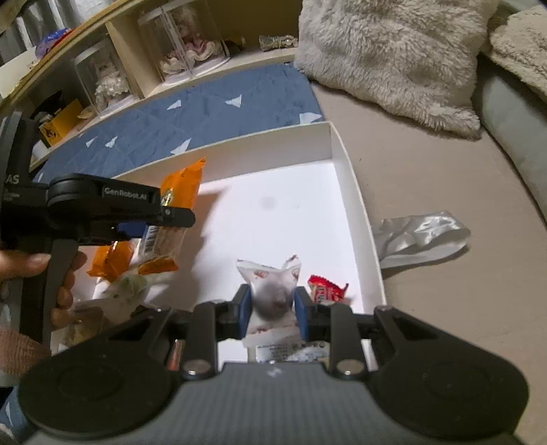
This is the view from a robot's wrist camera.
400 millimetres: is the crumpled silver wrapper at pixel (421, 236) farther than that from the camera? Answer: No
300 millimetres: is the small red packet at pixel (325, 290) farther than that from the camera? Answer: No
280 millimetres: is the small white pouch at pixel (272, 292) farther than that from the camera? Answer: No
